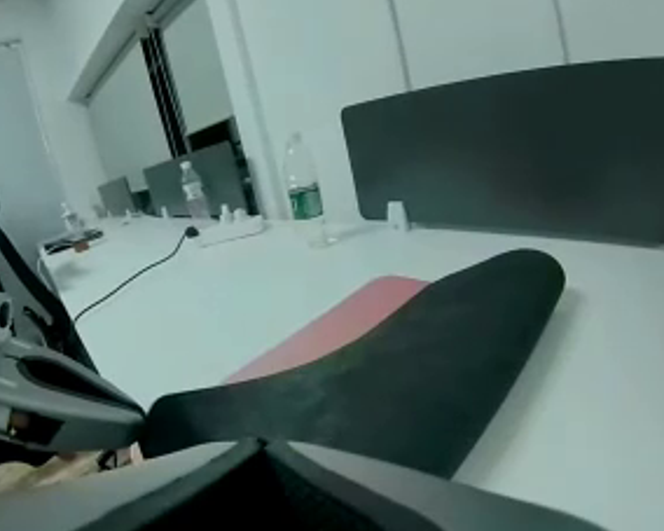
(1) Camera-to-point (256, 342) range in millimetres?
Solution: approximately 407 millimetres
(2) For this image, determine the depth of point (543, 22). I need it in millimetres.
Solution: approximately 488 millimetres
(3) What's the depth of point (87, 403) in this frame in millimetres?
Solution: approximately 174 millimetres
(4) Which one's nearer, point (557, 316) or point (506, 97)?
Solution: point (557, 316)
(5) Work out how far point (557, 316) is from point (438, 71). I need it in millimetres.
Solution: approximately 510 millimetres
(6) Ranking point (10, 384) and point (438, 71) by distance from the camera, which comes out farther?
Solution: point (438, 71)
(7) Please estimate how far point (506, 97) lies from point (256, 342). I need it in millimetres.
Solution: approximately 486 millimetres
